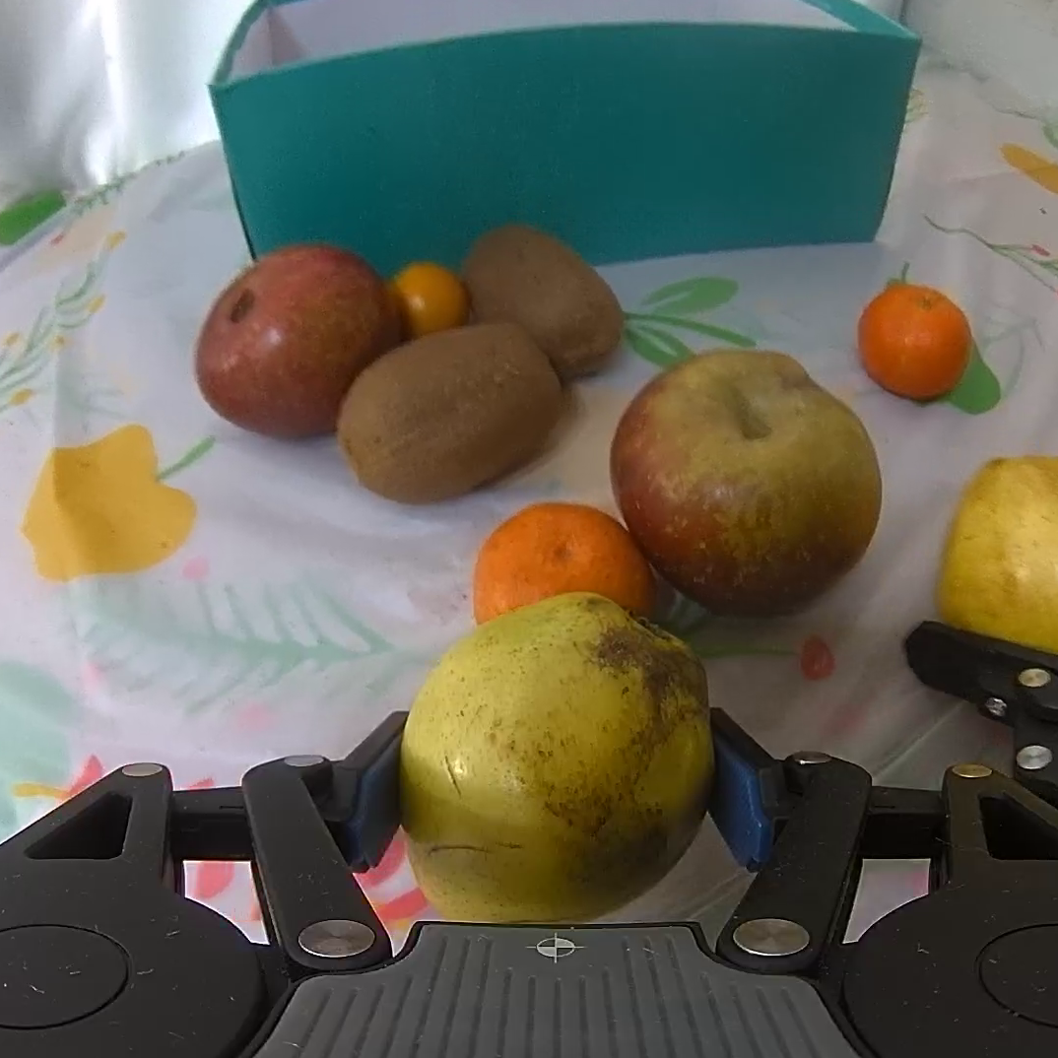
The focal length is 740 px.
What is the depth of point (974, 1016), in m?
0.045
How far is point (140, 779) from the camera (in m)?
0.087
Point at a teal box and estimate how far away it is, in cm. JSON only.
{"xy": [629, 101], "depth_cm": 23.2}
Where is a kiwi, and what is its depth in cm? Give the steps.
Position in the image: (454, 409)
Opposite edges: (349, 461), (549, 361)
Span in the image = √((549 - 349)² + (461 - 361)²) = 224 px
Real span ≈ 6.6 cm
Depth = focal length × real span / span in the image = 740 × 6.6 / 224 = 21.8 cm
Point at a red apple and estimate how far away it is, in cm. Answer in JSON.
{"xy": [745, 476], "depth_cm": 15.7}
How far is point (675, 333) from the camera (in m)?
0.268
